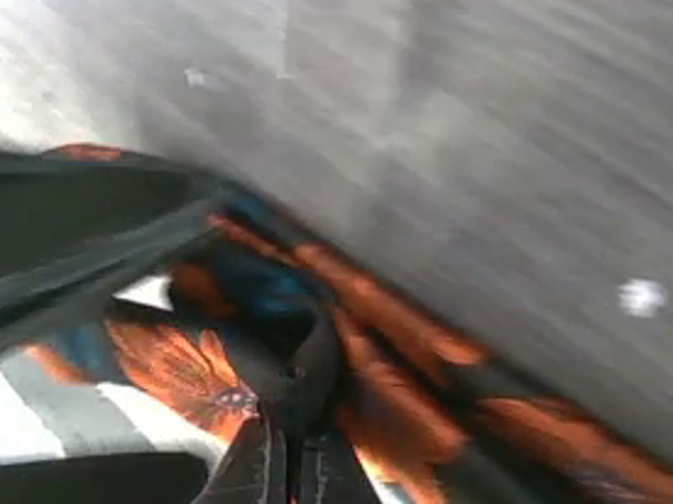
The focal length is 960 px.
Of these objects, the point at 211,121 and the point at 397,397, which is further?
the point at 211,121

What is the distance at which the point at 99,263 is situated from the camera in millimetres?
129

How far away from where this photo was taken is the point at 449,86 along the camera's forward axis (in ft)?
0.353

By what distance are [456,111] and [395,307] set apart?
3.6 cm

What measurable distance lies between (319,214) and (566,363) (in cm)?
4.6

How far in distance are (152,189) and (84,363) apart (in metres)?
0.043

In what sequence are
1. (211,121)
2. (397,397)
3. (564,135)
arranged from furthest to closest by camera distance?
(211,121), (397,397), (564,135)

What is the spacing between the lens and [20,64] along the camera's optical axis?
0.208 meters

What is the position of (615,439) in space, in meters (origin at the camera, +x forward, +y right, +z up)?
(0.115, 0.034, -0.023)

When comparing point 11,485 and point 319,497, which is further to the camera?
point 11,485

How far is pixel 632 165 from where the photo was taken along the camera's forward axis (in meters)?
0.093

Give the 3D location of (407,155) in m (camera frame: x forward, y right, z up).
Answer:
(0.120, 0.009, 0.012)

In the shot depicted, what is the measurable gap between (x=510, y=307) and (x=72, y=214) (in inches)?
2.40

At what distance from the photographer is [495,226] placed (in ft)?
0.373

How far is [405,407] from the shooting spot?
0.132m

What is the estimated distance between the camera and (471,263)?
121 mm

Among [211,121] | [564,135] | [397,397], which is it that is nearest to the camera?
[564,135]

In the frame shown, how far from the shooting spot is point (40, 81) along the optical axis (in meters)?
0.204

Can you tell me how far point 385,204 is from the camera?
12.9 centimetres

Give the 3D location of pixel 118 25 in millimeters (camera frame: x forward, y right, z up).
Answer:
(162, -36, 37)

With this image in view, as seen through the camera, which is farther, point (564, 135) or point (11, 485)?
point (11, 485)

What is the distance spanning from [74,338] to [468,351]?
7.2cm
